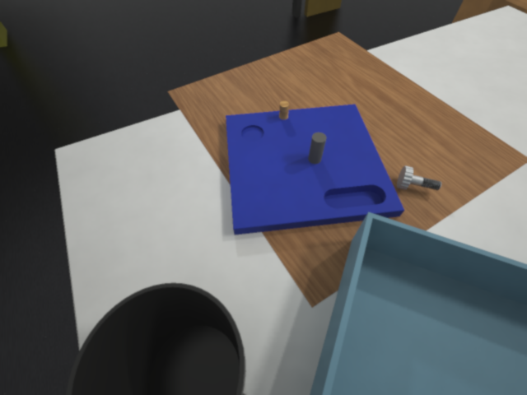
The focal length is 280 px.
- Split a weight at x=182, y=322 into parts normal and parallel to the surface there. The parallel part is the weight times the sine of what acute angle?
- approx. 83 deg
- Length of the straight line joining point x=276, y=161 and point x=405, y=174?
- approx. 6.1 inches
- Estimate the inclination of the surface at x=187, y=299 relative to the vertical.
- approx. 3 deg
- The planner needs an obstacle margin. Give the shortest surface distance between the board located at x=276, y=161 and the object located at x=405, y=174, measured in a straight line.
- approx. 0.3 inches
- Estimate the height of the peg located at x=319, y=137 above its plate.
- approx. 1.5 inches
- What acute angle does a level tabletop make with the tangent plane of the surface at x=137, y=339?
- approx. 85 deg
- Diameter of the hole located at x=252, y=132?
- approx. 1.3 inches
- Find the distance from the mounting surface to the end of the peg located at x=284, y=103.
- approx. 0.9 inches
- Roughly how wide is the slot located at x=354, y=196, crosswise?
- approx. 1.1 inches
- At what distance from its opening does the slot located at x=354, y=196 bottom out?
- approx. 0.5 inches
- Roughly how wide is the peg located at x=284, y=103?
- approx. 0.5 inches
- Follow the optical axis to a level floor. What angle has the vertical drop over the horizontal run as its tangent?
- approx. 56 deg
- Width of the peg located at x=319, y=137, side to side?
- approx. 0.7 inches
